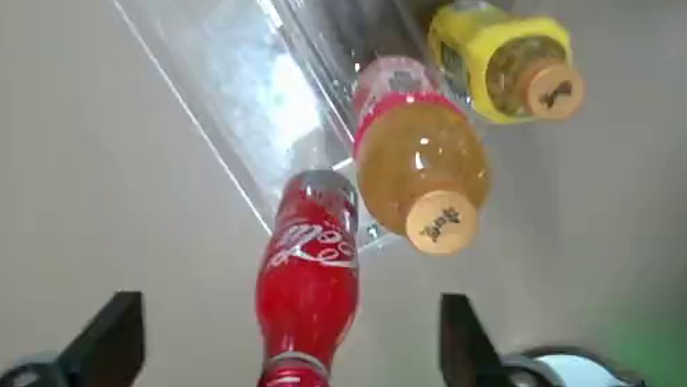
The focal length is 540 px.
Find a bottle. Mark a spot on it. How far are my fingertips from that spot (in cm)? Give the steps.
Where the fingertips would meet: at (296, 305), depth ≈ 15.6 cm
Bottle: at (421, 165), depth ≈ 23.8 cm
Forward = object depth - fingertip depth = 23.8 - 15.6 = 8.2 cm
Right of the fingertips ≈ 5.1 cm
Down from the fingertips ≈ -3.5 cm
Distance = √(forward² + right² + down²) = √(8.2² + 5.1² + (-3.5)²) = 10.3 cm
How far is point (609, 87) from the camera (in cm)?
48.7
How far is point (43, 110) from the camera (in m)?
0.52
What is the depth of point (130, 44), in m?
0.50
